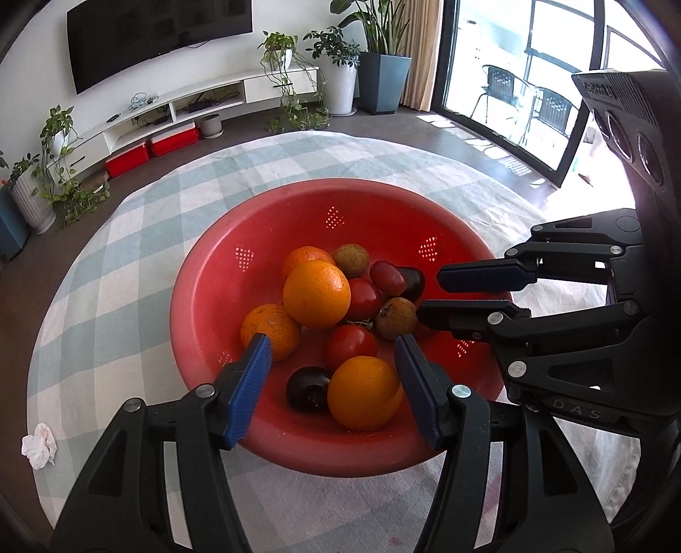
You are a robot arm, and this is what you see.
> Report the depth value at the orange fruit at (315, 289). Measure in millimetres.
Roughly 138 mm
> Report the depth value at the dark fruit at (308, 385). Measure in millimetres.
Roughly 128 mm
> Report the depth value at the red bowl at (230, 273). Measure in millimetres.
Roughly 167 mm
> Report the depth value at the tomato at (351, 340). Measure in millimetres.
Roughly 142 mm
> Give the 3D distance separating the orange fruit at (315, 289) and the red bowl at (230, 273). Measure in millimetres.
Roughly 67 mm
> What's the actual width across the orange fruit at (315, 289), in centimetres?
Roughly 3.7 cm
